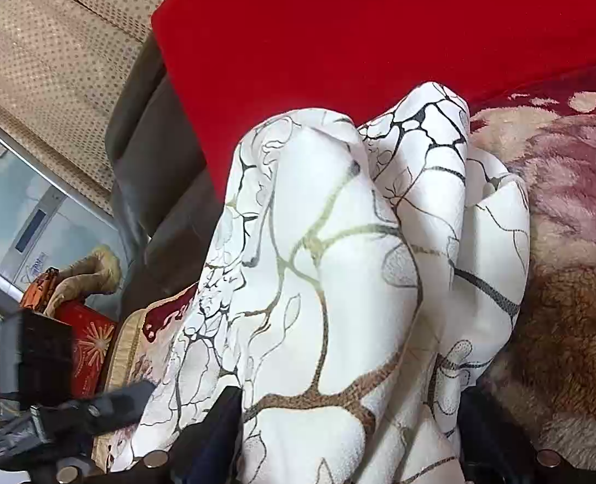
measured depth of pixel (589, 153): 12 centimeters
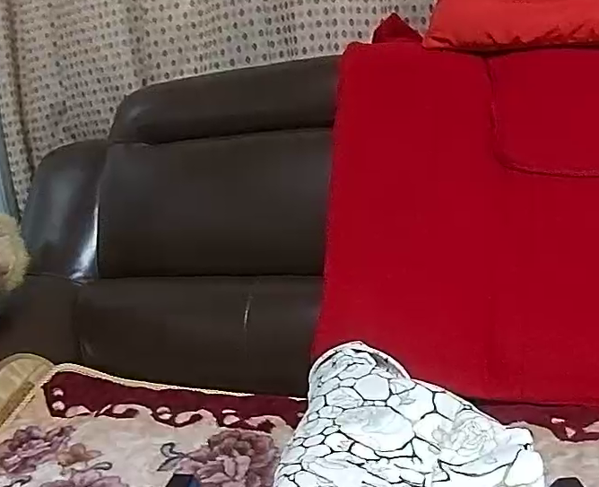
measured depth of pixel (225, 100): 93 centimeters
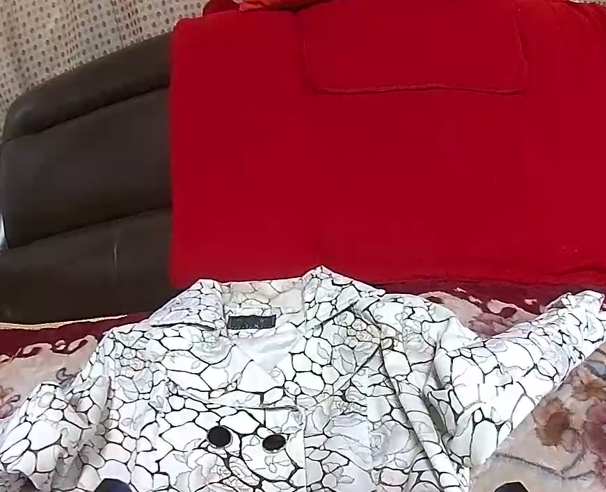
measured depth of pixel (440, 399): 30 centimeters
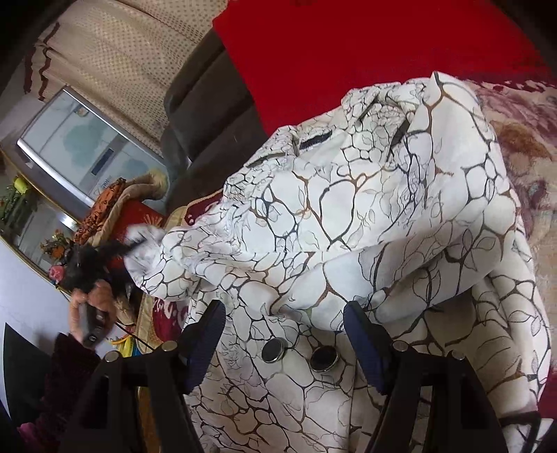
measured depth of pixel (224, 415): 17 centimeters
